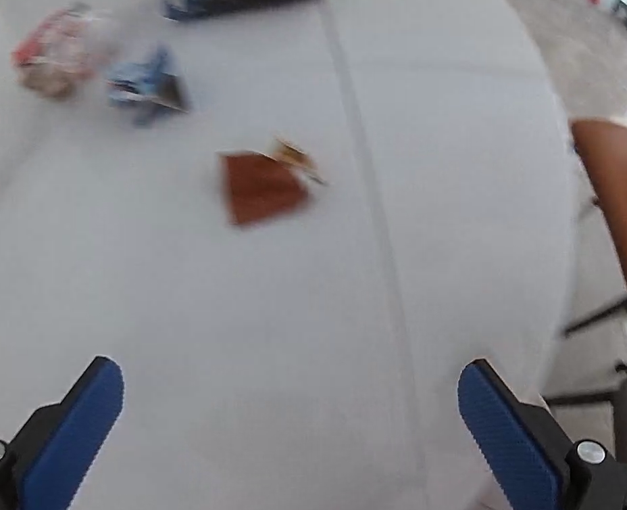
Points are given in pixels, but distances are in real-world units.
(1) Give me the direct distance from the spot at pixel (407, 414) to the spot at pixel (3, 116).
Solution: Roughly 42 cm
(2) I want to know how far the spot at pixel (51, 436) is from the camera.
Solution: Roughly 7 cm
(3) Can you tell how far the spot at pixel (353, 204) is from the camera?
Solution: Roughly 28 cm
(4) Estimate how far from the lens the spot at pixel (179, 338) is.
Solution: Roughly 24 cm
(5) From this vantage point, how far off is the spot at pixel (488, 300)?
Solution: Roughly 27 cm
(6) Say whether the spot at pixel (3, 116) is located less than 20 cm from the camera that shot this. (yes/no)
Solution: No
